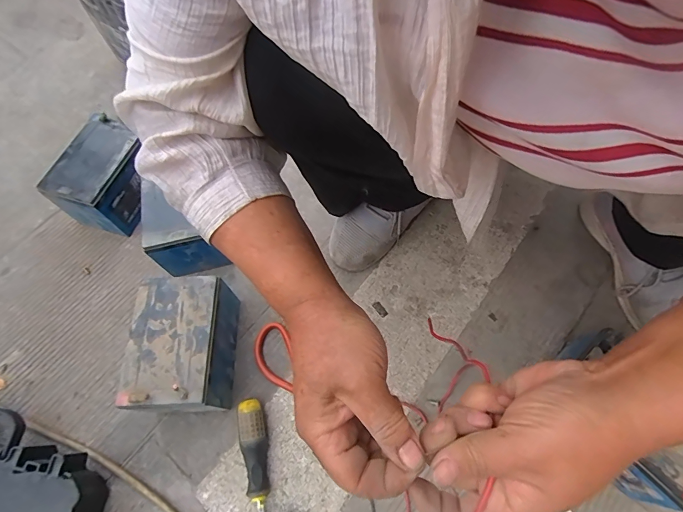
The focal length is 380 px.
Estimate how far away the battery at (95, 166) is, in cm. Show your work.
Edges: (135, 135), (71, 216)
Physical span ≈ 16.2 cm
Span in the image = √((135 − 71)² + (216 − 135)²) = 103 px
Depth = focal length × physical span ÷ span in the image = 380 × 16.2 ÷ 103 = 59.8 cm
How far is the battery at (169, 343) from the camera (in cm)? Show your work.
Edges: (177, 277), (177, 411)
Physical span ≈ 16.8 cm
Span in the image = 411 − 277 = 134 px
Depth = focal length × physical span ÷ span in the image = 380 × 16.8 ÷ 134 = 47.6 cm
